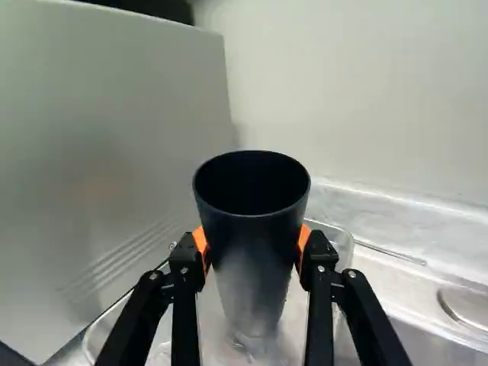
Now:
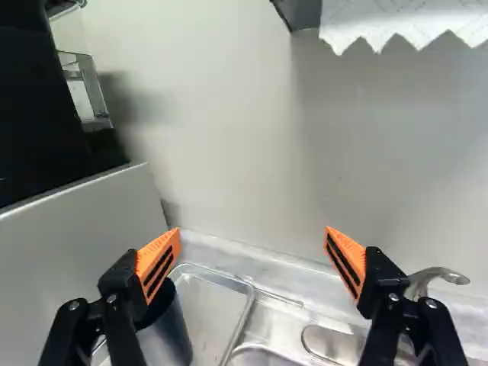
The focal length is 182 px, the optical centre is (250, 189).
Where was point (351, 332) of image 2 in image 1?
out of view
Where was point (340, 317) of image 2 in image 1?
[487, 282]
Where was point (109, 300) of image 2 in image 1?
on the gripper
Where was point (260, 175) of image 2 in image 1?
[394, 48]
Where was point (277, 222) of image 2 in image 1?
[404, 134]
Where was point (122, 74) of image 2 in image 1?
out of view
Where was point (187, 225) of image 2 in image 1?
hidden
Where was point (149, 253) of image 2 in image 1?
moved
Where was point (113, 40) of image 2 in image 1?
out of view
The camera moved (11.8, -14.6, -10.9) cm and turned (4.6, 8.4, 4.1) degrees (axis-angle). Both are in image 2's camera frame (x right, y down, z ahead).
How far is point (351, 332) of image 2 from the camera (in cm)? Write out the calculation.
In image 1: out of view, so can't triangulate
Depth by eye ~ 35.6 cm
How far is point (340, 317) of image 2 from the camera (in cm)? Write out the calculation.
In image 1: (487, 282)
Lens distortion: too large to triangulate
Depth by eye ~ 39.0 cm
